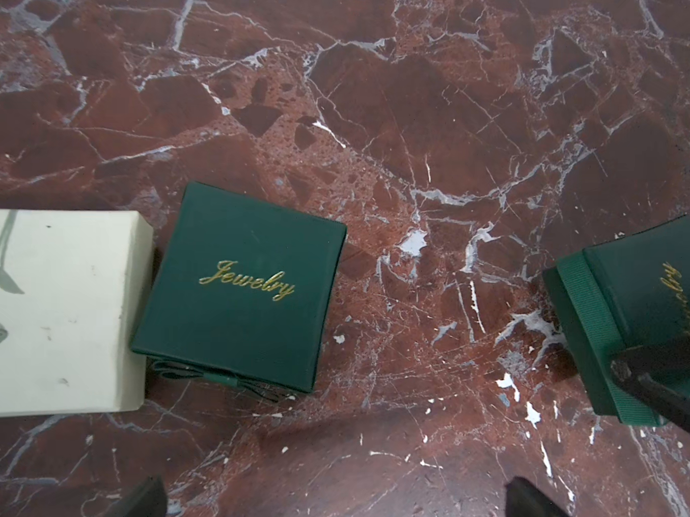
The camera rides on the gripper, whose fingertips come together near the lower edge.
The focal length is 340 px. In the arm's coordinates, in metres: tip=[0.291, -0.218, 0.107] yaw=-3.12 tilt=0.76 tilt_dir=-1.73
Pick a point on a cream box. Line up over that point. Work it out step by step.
Cream box: pixel (10, 312)
Where the gripper would land: (309, 454)
Gap right in the picture ≈ -0.133 m
Gap up in the picture ≈ 0.060 m
Picture right, in the arm's axes = (cos(yaw), sin(yaw)) = (cos(-3.12), sin(-3.12)) = (-1.000, -0.022)
Picture up, in the arm's axes = (-sin(yaw), cos(yaw)) = (0.022, -1.000)
Move = gap right × picture right + gap up × picture up = -0.133 × (-1.000, -0.022) + 0.060 × (0.022, -1.000) = (0.134, -0.057) m
New position = tip + move = (0.291, -0.218) + (0.134, -0.057) = (0.425, -0.275) m
Length of the move = √(0.134² + (-0.057)²) = 0.146 m
Lined up before moving (within 0.02 m)? 0.146 ≥ 0.02, so no
